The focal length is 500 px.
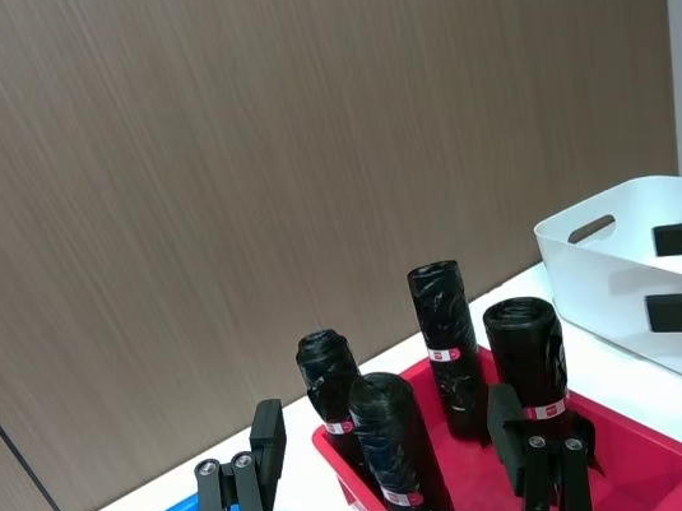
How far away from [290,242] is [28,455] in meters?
0.33

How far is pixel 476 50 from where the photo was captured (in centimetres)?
61.9

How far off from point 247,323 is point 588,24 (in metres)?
0.62

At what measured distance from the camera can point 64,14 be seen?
0.44 metres

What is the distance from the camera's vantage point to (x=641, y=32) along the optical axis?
72.5 cm

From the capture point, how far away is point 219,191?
52.9cm

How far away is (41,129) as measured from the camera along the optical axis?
0.46 metres

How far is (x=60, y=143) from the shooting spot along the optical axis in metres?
0.46

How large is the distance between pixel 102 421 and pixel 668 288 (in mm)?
553

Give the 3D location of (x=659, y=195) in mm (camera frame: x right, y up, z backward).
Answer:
(394, 74, -596)

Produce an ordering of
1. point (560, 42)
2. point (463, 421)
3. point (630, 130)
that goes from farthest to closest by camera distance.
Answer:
point (630, 130), point (560, 42), point (463, 421)

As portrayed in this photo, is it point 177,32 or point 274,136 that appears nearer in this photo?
point 177,32

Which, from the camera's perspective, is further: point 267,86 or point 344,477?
point 267,86

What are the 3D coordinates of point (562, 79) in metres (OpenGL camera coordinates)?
(0.312, 0.248, -0.684)

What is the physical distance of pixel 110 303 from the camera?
0.51 meters

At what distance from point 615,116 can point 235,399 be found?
2.217 ft

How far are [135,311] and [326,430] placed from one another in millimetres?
241

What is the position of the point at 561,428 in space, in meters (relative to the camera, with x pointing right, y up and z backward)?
(0.153, -0.121, -0.343)

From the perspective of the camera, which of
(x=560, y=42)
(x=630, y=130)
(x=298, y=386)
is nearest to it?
(x=298, y=386)

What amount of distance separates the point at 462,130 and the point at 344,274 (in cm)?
23.9

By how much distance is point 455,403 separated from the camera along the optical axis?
1.467 feet

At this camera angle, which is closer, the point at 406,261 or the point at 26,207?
the point at 26,207

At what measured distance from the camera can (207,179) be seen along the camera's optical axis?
521 mm
